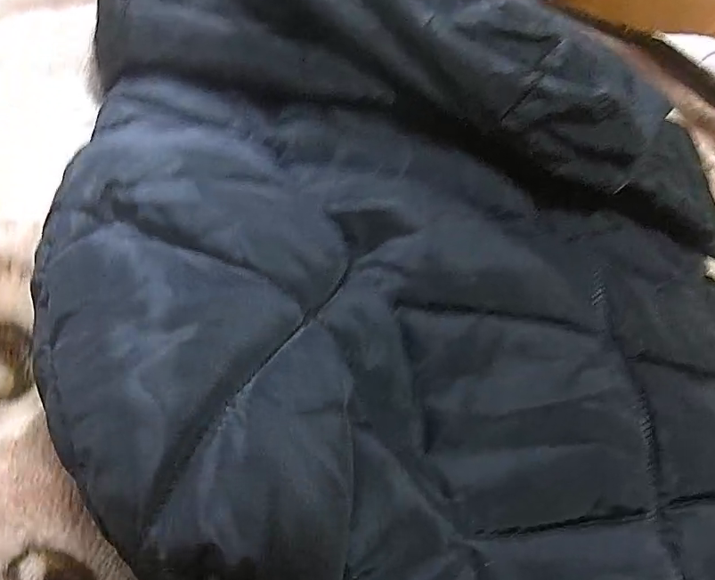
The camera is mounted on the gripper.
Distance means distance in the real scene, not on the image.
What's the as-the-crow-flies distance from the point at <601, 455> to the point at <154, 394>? 17.1 cm.
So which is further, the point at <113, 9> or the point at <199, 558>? The point at <113, 9>.
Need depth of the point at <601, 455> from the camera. 19.4 cm.
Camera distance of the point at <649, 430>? 21.7 cm.
